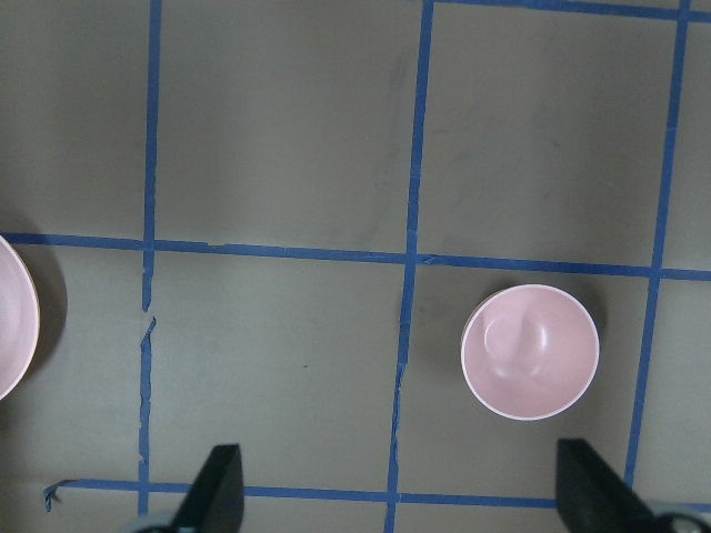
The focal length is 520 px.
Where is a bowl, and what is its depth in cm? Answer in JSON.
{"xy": [529, 339], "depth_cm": 49.5}
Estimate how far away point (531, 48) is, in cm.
46.8
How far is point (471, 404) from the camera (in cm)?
50.4
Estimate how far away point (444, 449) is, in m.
0.508
